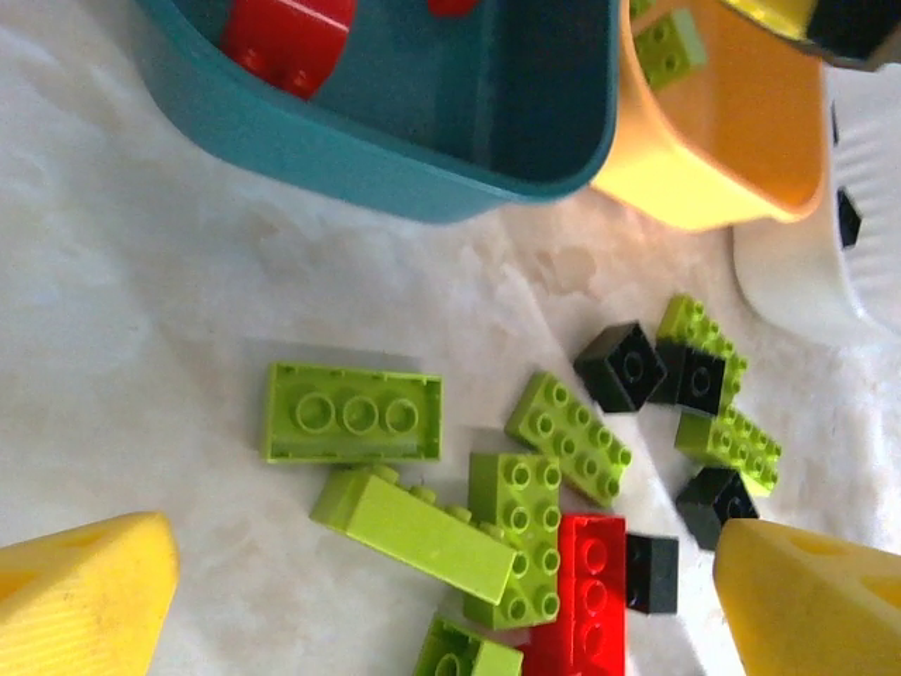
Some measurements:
If a reach ended at the green brick at <330, 414> instead of the lime brick at <549, 421>, which way must the arm go to fix it, right or left?
[A] left
[B] right
Answer: [B] right
Which direction, right or left from the camera's perspective, does the lime brick at <549, 421> travel if someone pushes it directly away from the green brick at <330, 414>?
[A] right
[B] left
Answer: [A] right
If something struck the red lego at <286, 41> on its right as seen in the photo, would the red lego at <286, 41> move toward the middle or the edge of the frame?
[A] the middle
[B] the edge
Answer: [B] the edge
